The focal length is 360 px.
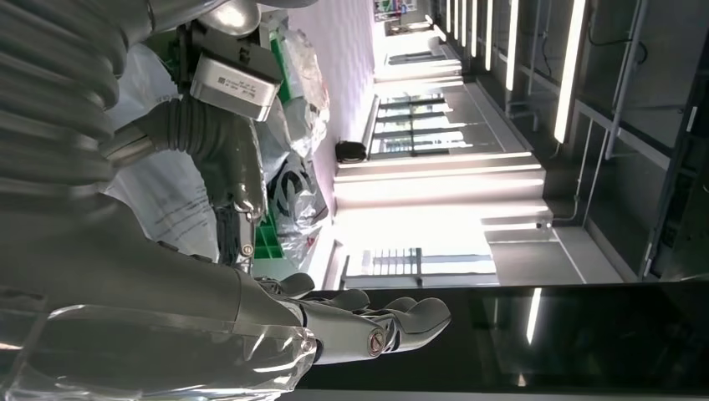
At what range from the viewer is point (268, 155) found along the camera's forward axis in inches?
24.06
